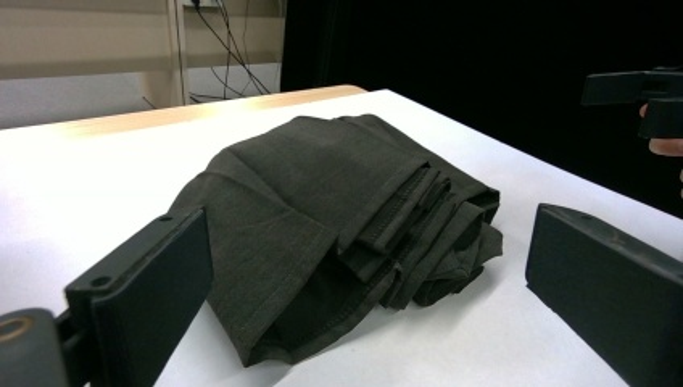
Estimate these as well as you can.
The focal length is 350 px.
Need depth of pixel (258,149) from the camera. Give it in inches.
11.7 inches, roughly.
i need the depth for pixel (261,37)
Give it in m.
That's 1.876 metres.
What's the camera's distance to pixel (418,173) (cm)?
It's about 27.1 centimetres away.
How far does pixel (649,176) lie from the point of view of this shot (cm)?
Looks like 83.5 centimetres.
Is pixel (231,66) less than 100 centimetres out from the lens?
no
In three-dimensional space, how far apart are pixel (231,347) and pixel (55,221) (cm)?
I get 18.7 centimetres.
